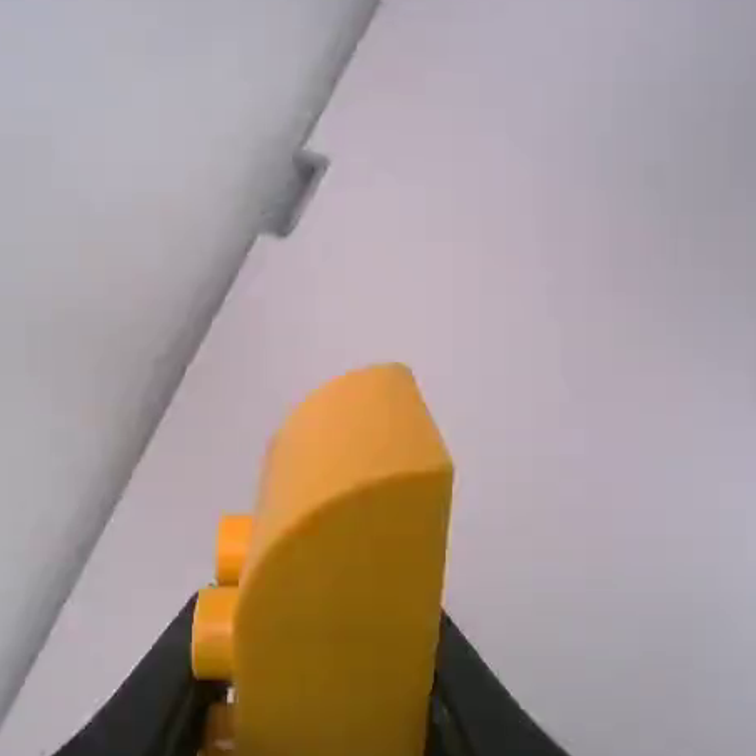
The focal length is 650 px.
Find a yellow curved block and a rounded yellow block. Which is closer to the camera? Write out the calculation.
Yellow curved block: at (342, 579), depth ≈ 5.7 cm
Rounded yellow block: at (216, 604), depth ≈ 8.1 cm
Comparison: 5.7 < 8.1
Closer: yellow curved block
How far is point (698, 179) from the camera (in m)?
0.313
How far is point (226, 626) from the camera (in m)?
0.078
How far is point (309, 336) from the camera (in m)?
0.425
